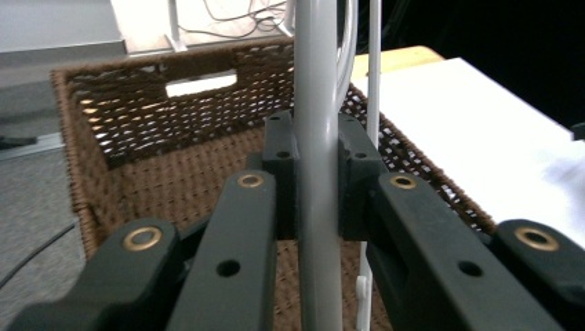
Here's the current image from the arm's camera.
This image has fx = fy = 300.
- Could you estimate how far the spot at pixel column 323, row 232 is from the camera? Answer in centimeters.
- around 10 centimeters
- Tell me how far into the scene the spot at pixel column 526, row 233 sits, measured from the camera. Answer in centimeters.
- around 6 centimeters
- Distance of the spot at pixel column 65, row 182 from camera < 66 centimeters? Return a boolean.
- false
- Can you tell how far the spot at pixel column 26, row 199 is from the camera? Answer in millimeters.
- around 971 millimeters
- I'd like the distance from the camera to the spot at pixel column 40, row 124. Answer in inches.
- around 46 inches
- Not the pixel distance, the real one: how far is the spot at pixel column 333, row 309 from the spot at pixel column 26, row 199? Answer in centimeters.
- around 124 centimeters
